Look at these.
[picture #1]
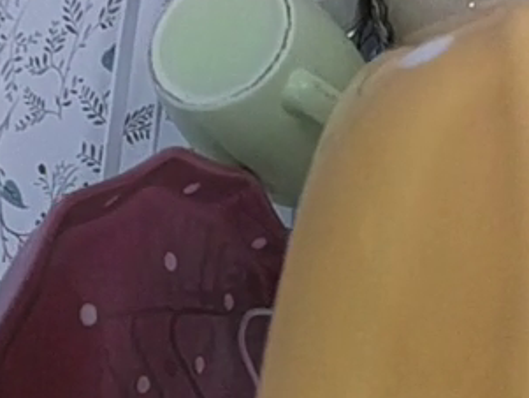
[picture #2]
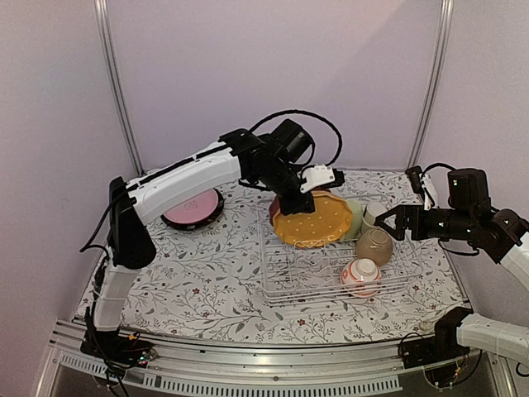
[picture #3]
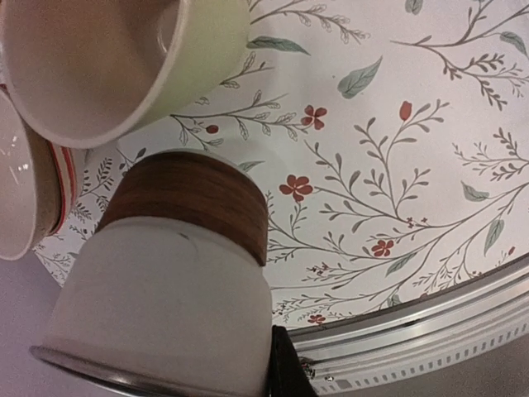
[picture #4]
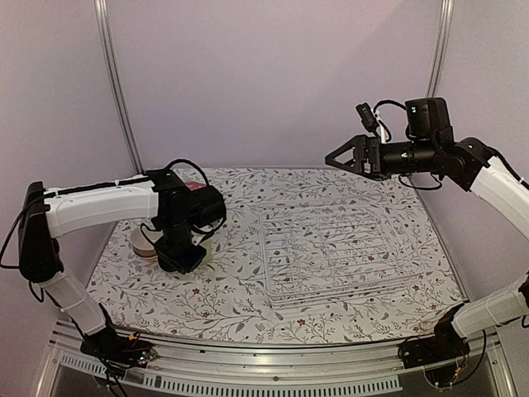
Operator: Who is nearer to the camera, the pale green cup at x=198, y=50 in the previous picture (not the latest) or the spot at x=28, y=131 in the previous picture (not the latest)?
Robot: The pale green cup at x=198, y=50 in the previous picture (not the latest)
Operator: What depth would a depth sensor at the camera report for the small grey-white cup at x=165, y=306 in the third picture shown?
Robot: 6 centimeters
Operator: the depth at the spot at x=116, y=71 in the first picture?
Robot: 39 centimeters
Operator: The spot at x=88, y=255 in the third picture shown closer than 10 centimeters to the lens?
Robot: Yes
